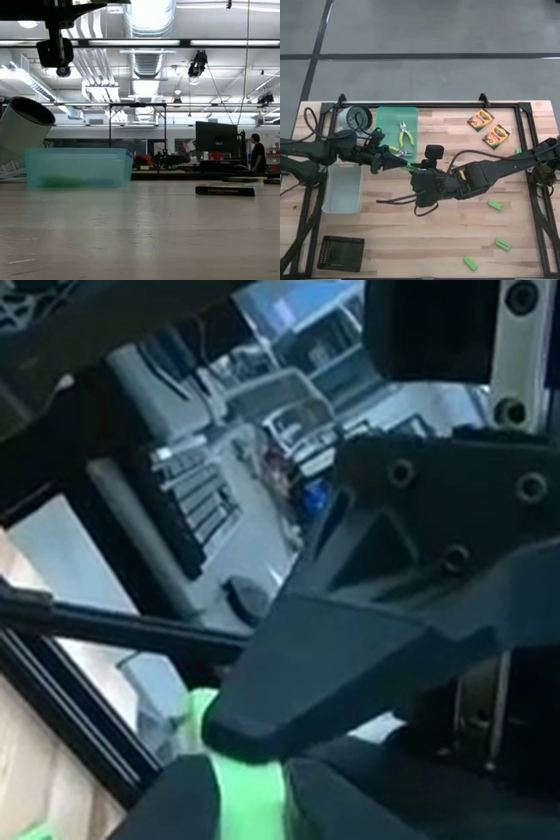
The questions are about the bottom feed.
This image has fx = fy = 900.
**Question:** At what distance from the camera does the spot at (x=558, y=703) appear, in cm?
**Answer:** 18.8 centimeters

**Question:** Estimate the real-world distance between the spot at (x=12, y=606) and the spot at (x=412, y=668). [cm]
**Answer:** 53.9 centimeters

**Question:** is the spot at (x=403, y=802) more distant from the lens than the spot at (x=324, y=733)
True or false?
**Answer:** true

